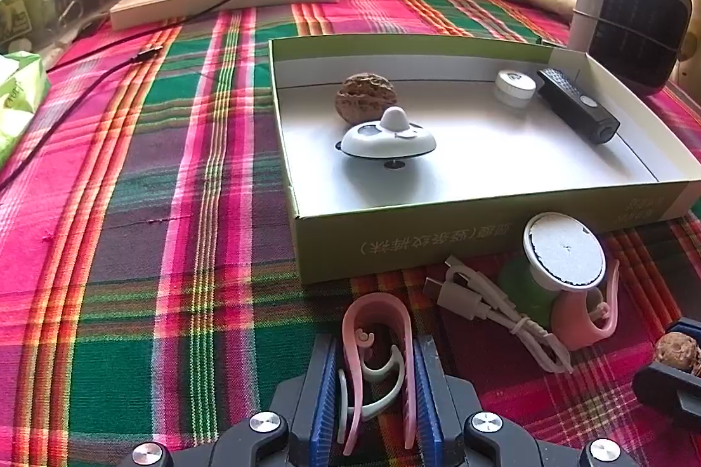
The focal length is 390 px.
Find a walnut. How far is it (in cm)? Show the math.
Position in the image: (364, 96)
Opposite edges: (334, 104), (394, 90)
Size in the image = sqrt((394 - 334)^2 + (104 - 90)^2) = 62 px
Actual size ≈ 3.1 cm
Distance = focal length * actual size / size in the image = 390 * 3.1 / 62 = 19.5 cm
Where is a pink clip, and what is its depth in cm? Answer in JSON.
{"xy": [378, 308], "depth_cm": 13.2}
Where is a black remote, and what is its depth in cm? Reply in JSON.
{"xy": [582, 113], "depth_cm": 21.7}
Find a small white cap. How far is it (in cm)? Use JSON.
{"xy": [516, 87], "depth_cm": 22.3}
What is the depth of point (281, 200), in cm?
16.9
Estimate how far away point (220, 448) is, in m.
0.07
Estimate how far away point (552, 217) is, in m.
0.14
